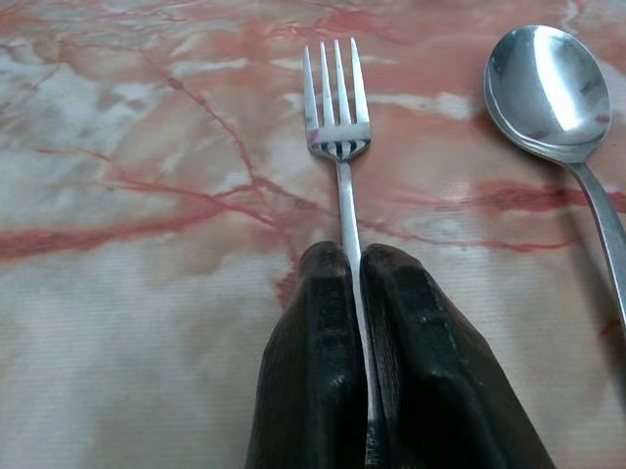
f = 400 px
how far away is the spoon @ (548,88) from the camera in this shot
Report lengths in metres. 0.129 meters from the camera.
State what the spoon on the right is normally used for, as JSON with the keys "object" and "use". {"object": "spoon", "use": "scooping, stirring or eating food"}
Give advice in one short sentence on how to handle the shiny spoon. Hold the spoon firmly by its handle, since the smooth metal can slip.
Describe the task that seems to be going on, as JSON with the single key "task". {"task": "grasping a fork by its handle"}
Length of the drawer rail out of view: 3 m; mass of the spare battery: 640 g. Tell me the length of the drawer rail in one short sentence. The drawer rail is 3 m long.
